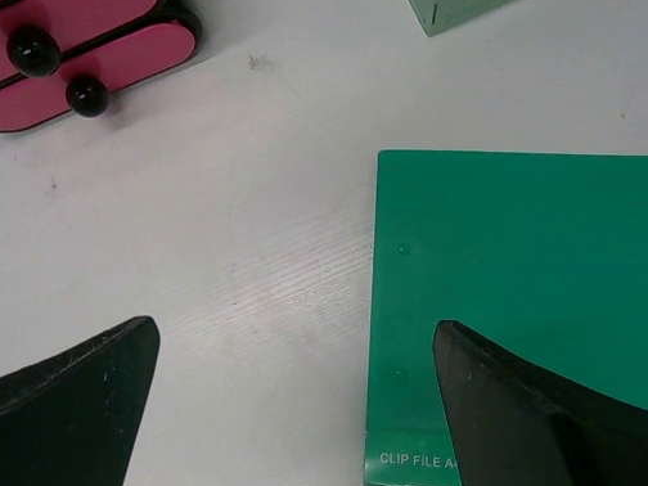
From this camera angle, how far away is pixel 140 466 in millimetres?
362

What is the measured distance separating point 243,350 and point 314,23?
258mm

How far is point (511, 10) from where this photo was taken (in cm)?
38.5

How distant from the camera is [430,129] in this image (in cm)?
37.8

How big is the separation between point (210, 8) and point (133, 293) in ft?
0.779

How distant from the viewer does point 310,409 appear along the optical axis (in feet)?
1.166

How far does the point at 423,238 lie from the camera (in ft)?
1.179

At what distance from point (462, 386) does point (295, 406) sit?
0.836 feet

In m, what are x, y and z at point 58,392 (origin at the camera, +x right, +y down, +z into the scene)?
(-0.050, 0.028, 0.091)

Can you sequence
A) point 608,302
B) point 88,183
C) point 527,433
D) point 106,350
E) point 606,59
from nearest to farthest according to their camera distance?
point 527,433, point 106,350, point 608,302, point 606,59, point 88,183

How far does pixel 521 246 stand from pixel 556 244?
23 mm

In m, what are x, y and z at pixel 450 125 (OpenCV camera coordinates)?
(0.093, -0.086, 0.377)

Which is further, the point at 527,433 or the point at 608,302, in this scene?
the point at 608,302

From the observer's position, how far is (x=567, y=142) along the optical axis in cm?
36.5

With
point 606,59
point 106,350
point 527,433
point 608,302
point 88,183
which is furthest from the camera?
point 88,183

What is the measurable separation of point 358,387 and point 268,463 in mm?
85

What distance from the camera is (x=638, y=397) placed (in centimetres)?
32.7

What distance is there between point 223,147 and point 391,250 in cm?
15.3

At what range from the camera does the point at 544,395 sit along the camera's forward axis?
0.087 meters

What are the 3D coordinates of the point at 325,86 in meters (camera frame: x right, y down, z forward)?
(0.001, -0.119, 0.392)

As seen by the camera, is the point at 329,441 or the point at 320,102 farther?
the point at 320,102

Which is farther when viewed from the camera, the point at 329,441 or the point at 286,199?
the point at 286,199

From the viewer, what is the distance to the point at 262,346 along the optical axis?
1.202ft
